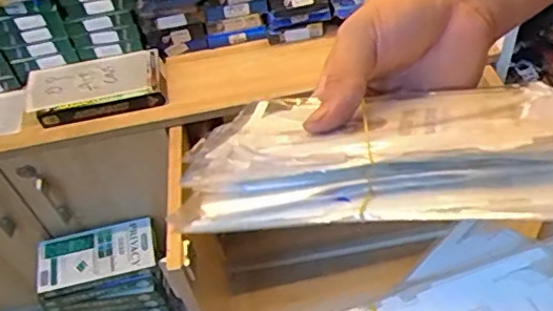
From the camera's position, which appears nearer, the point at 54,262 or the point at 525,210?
the point at 525,210

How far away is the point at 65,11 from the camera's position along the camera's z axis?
83.8 centimetres

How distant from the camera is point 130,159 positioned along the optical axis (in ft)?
3.092

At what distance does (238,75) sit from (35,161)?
0.314 meters

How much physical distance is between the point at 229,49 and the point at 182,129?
0.148m

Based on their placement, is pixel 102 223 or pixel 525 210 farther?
pixel 102 223

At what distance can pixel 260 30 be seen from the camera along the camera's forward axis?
2.972 ft

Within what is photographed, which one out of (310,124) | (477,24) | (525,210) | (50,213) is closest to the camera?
(525,210)

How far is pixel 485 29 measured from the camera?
359mm

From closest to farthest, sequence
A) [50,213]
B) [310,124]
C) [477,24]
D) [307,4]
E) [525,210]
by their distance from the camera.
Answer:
[525,210]
[310,124]
[477,24]
[307,4]
[50,213]

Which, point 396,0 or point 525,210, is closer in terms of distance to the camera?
point 525,210

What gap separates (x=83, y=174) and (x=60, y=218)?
0.295 feet

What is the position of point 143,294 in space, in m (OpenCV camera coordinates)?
(-0.217, 0.227, 1.008)

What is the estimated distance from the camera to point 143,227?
101.3cm

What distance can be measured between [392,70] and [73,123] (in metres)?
0.614

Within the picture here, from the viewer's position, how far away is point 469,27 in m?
0.358

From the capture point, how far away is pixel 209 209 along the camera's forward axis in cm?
29.0

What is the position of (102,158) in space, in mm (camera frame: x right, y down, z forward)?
(-259, 4, 919)

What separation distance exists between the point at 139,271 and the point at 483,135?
77.8cm

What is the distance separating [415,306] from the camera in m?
0.288

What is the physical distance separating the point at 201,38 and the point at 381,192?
66.8 centimetres

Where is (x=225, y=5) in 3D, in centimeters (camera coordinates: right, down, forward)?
(-7.1, -21.0, 85.8)

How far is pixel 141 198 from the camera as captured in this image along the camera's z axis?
1.005 metres
